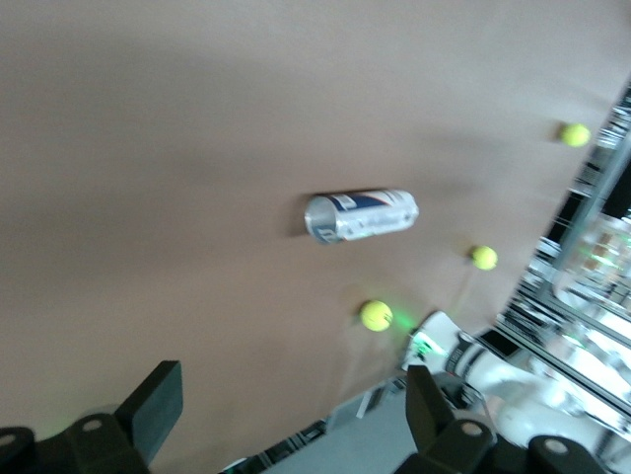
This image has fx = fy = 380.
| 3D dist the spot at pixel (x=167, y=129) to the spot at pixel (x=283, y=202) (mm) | 207 |
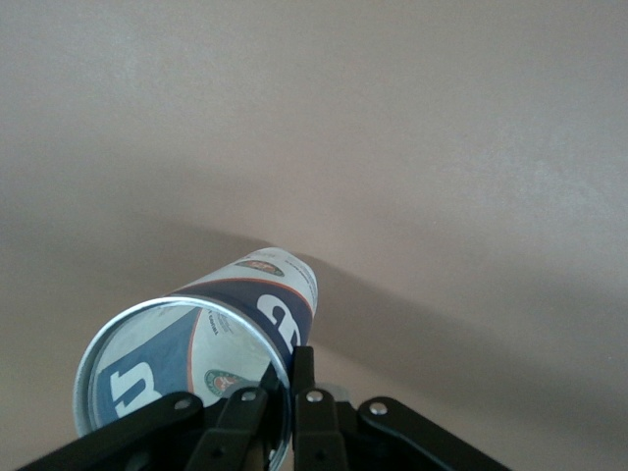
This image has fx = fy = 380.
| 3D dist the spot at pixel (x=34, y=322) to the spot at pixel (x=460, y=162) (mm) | 438 |
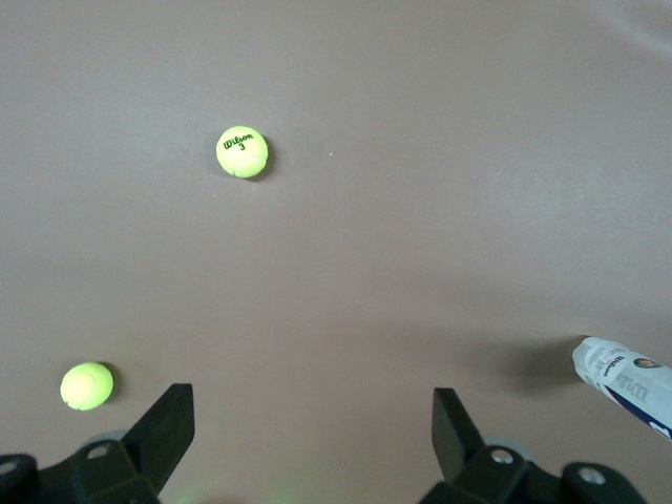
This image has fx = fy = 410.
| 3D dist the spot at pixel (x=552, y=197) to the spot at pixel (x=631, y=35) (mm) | 248 |
